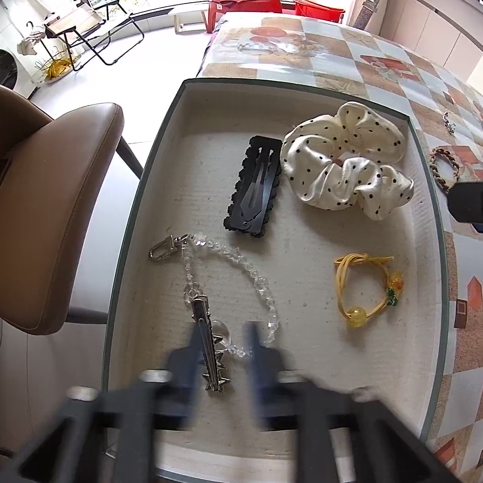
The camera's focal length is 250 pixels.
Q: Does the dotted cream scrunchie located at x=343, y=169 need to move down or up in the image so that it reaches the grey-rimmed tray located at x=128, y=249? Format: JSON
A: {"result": "down"}
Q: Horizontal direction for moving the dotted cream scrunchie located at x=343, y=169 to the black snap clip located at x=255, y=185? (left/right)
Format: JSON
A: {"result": "left"}
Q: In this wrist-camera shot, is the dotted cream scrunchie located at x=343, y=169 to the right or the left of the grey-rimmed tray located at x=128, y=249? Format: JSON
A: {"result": "right"}
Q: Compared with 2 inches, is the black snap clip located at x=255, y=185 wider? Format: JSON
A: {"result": false}
